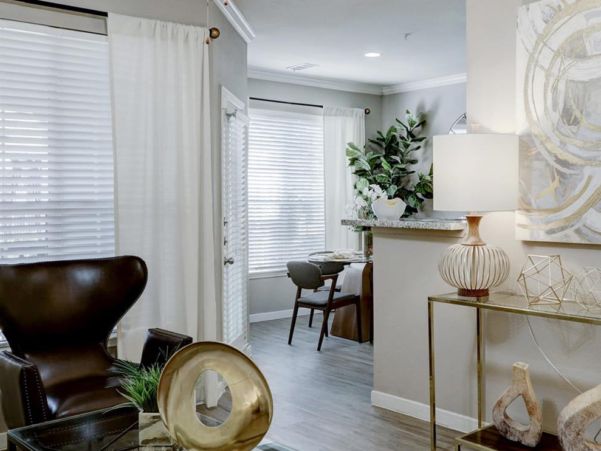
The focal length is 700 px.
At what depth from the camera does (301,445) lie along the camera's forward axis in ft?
12.1

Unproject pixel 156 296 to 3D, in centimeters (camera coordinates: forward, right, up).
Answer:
(421, -80, -40)

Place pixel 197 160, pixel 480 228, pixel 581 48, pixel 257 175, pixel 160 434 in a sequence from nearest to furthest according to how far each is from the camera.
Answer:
1. pixel 160 434
2. pixel 581 48
3. pixel 480 228
4. pixel 197 160
5. pixel 257 175

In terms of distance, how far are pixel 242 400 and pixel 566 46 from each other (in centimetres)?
217

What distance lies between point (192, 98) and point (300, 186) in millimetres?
3465

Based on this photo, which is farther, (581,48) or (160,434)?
(581,48)

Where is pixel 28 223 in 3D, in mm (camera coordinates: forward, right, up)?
(3971, -1413, 19)

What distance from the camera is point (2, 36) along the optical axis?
3865 mm

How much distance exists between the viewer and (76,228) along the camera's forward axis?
13.5ft

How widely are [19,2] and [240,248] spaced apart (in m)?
2.30

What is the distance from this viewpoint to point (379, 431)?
12.6ft

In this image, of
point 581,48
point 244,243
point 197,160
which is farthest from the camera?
point 244,243

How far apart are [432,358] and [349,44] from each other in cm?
338

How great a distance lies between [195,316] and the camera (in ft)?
14.2

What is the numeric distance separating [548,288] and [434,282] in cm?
83

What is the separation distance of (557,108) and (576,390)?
1.32m

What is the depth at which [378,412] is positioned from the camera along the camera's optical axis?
13.8 ft

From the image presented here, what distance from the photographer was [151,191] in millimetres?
4187

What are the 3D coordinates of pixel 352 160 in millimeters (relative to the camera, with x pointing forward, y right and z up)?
(7786, 609, 729)

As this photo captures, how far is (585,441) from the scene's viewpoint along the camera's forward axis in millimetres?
2749

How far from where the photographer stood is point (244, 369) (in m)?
2.13

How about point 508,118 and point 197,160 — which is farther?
point 197,160
